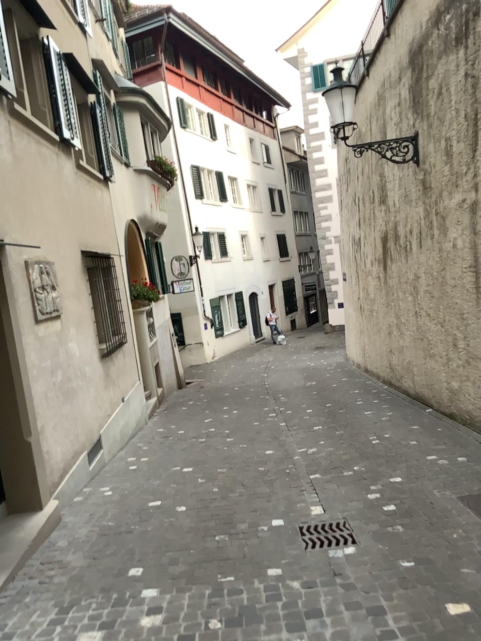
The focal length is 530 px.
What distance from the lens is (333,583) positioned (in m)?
3.08

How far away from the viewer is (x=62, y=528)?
451 cm

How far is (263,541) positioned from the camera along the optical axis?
3.81 meters

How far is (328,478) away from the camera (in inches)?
195

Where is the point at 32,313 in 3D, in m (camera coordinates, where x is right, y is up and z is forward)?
(-1.93, 0.05, 4.93)

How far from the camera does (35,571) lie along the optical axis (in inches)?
147

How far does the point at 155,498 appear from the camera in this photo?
16.3ft

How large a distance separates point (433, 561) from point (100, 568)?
2188mm

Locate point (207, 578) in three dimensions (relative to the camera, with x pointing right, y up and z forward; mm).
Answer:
(-210, -1626, 3334)

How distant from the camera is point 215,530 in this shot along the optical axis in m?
4.08

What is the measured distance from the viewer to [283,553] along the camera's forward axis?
141 inches

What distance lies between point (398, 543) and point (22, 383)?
10.6ft

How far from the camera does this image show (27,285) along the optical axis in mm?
4859

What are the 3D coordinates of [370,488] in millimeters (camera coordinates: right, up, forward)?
(1100, -1444, 4535)
